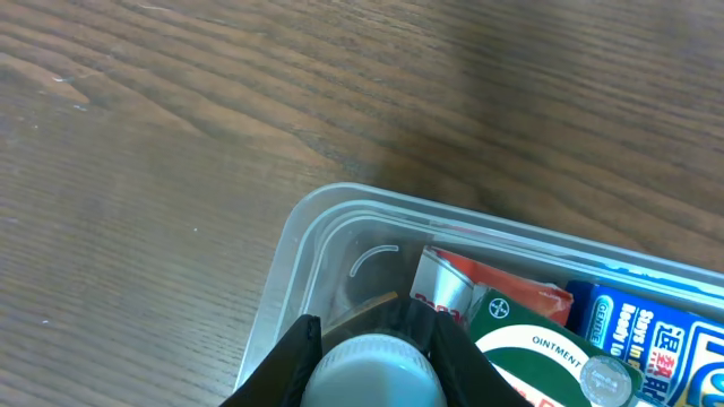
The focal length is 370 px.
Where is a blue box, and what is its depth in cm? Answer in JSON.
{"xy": [651, 328], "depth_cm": 16.8}
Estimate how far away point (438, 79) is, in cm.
21.9
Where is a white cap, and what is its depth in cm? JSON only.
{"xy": [371, 375], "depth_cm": 7.2}
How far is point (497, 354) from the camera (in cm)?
14.7
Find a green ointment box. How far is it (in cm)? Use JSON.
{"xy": [532, 345], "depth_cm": 14.5}
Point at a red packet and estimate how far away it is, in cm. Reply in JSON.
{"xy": [515, 292], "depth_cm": 17.0}
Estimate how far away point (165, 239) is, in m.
0.214
